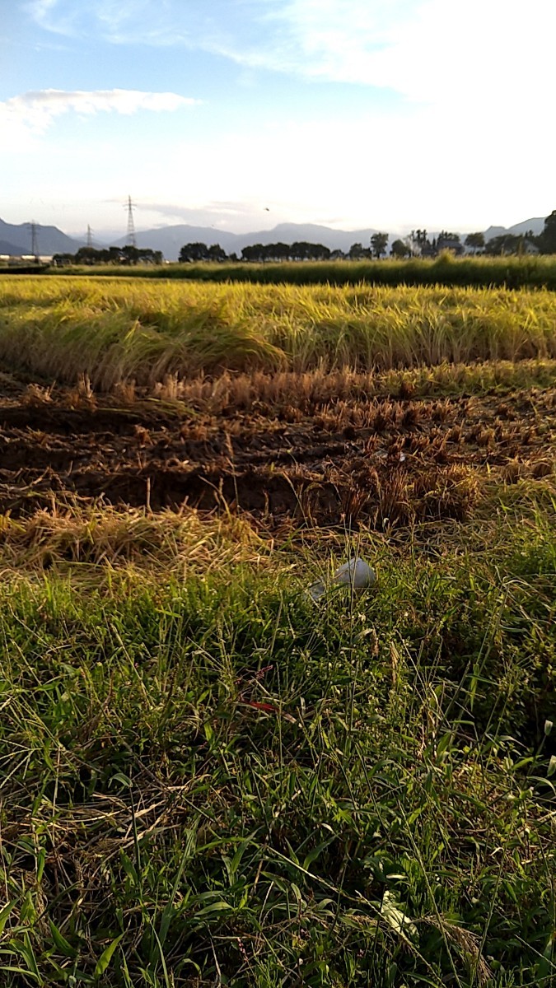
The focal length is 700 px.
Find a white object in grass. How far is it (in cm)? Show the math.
Location: (348, 577)
Opposite edges: (309, 592), (373, 569)
Size in pixels = sqrt((373 - 309)**2 + (592 - 569)**2) = 68 px
Actual size ~ 28.0 cm
Depth = focal length * actual size / size in pixels = 700 * 28.0 / 68 = 288.2 cm
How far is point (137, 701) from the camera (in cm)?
264.8
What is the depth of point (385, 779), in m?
2.550
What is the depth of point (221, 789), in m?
2.563
